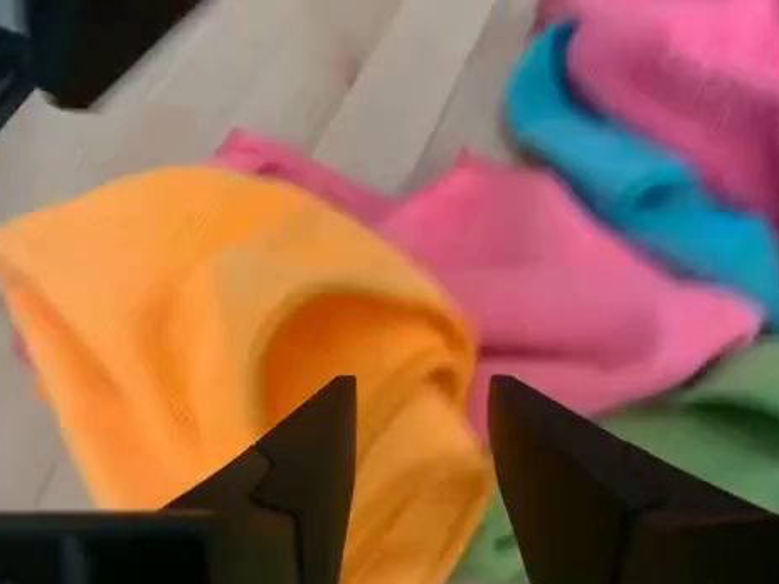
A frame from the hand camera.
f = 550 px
Q1. Which is the closer of the pink towel at <609, 344> and the blue cloth at <636, 184> to the gripper's fingertips?
A1. the pink towel

Q2. Which way, right or left, should the orange towel at <202, 292> be shifted to be centred horizontally in the image?
A2. right

Q3. For reaching the blue cloth at <636, 184>, does the orange towel at <202, 292> go up or down in the picture?
A3. up

